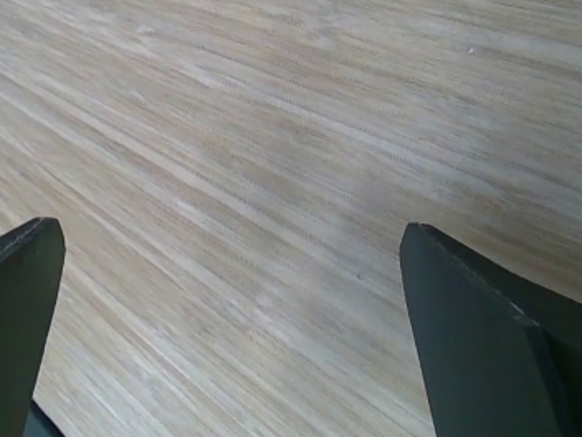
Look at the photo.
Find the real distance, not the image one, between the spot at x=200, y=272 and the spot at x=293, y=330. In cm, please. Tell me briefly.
Close to 4.1 cm.
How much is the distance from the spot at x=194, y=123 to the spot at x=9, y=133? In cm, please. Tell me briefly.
Best guess: 12.6 cm.
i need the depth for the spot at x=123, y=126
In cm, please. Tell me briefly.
About 23.7 cm from the camera.
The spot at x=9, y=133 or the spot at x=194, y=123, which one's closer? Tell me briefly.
The spot at x=194, y=123, it seems.
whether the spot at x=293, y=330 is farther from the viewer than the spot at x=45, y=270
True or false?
true
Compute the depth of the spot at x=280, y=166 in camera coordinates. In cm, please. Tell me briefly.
Close to 19.2 cm.
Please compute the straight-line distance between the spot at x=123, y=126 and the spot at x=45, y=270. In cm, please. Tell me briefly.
11.0 cm or so.
